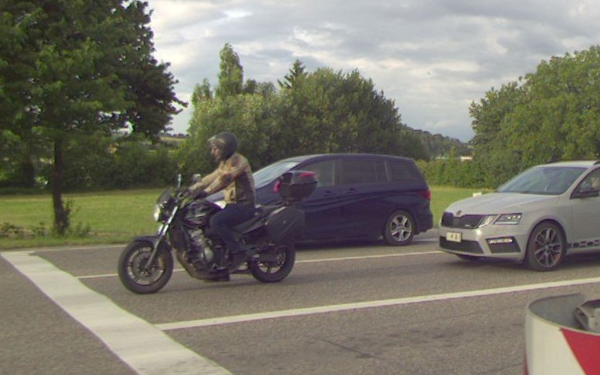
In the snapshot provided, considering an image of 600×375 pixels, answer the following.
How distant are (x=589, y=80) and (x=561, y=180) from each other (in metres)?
62.9

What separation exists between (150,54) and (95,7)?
12.8ft

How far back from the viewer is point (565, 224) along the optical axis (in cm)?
1000

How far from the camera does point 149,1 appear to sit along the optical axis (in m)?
25.5

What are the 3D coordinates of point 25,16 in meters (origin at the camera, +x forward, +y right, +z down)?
(17.31, -6.04, -3.67)

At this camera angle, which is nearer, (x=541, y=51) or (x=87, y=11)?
(x=87, y=11)

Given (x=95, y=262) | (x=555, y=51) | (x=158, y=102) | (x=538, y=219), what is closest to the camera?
(x=538, y=219)

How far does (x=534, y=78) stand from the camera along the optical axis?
7315 centimetres

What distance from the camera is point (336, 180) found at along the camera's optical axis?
1278 cm

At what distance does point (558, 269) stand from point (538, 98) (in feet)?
216

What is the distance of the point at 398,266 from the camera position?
31.2ft

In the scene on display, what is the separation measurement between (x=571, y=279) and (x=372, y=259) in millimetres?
2916

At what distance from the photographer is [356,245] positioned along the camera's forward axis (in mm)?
12021

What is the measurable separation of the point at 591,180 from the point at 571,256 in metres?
1.18

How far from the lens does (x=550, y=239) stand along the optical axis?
32.5ft

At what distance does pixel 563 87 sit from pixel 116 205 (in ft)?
140

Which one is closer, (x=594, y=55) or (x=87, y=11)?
(x=87, y=11)

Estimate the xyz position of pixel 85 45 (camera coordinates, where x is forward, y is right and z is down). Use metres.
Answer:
(17.64, -4.83, -3.14)

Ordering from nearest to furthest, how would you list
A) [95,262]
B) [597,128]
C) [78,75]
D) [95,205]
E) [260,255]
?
[260,255]
[95,262]
[78,75]
[95,205]
[597,128]

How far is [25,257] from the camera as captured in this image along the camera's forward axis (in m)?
11.1

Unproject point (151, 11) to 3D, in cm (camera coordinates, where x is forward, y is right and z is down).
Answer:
(2241, -429, -498)

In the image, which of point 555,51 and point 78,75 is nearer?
point 78,75

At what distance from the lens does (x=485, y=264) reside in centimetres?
967
